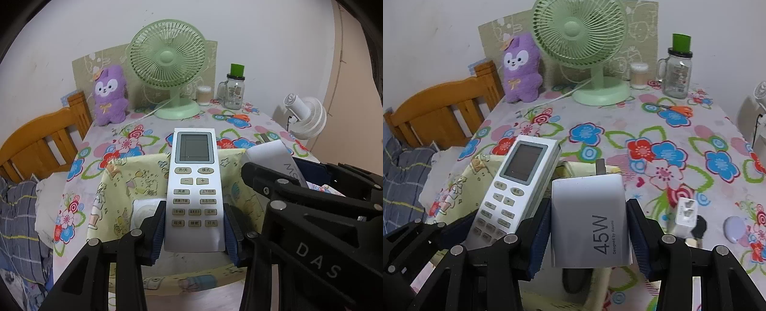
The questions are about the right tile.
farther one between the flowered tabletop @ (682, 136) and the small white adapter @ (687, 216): The flowered tabletop
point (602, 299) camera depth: 10.6 cm
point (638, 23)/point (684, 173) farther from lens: Point (638, 23)
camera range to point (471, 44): 52.5 cm
